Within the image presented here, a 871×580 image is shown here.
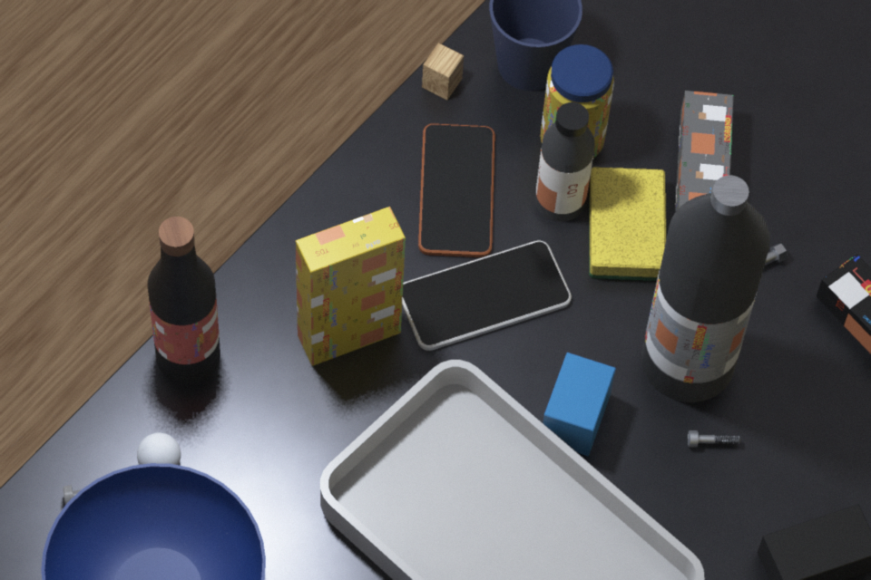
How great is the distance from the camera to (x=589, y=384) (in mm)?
2489

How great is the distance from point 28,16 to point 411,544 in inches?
57.67

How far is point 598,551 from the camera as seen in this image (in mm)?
2467

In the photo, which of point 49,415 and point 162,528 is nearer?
point 162,528

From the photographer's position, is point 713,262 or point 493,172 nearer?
point 713,262

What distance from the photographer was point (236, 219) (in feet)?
11.658

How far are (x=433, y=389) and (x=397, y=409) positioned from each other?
5.3 cm

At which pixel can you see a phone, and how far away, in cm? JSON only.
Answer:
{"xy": [456, 190], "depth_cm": 263.7}

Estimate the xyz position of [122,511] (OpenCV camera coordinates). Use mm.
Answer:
(-279, 198, 2450)

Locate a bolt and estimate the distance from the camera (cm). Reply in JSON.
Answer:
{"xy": [709, 439], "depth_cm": 251.5}

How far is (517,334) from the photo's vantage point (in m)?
2.573

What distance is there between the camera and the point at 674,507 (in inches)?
98.18

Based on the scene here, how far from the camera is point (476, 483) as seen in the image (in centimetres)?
249.5

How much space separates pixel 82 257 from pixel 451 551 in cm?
118.8

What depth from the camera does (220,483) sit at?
2.425 metres

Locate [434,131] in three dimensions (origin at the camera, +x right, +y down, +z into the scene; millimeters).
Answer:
(-1, -154, 2668)

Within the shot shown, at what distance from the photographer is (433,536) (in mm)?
2468

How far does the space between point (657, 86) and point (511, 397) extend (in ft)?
1.303

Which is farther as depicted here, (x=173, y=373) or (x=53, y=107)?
(x=53, y=107)
